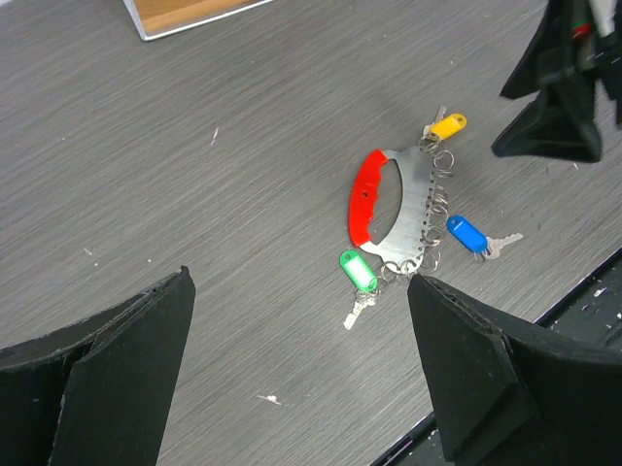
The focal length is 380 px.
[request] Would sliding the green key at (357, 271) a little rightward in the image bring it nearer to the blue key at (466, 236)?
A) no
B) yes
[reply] B
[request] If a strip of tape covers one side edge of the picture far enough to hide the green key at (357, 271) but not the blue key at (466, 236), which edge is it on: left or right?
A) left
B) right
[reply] A
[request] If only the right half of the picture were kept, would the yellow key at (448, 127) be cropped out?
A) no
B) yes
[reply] A
